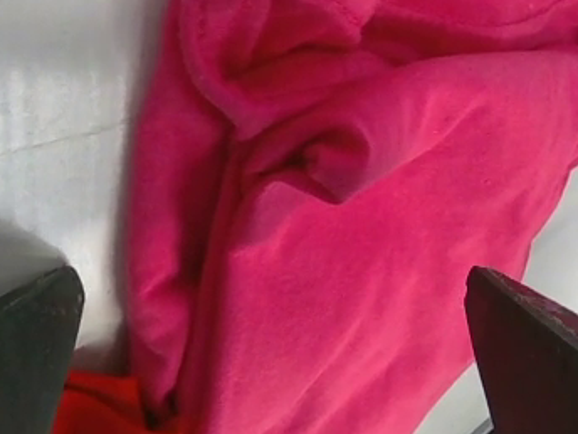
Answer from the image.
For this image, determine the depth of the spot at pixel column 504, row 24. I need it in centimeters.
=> 21.1cm
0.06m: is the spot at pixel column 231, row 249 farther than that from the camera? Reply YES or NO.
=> YES
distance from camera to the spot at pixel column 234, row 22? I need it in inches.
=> 4.7in
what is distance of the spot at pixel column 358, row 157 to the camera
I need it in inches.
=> 5.3in
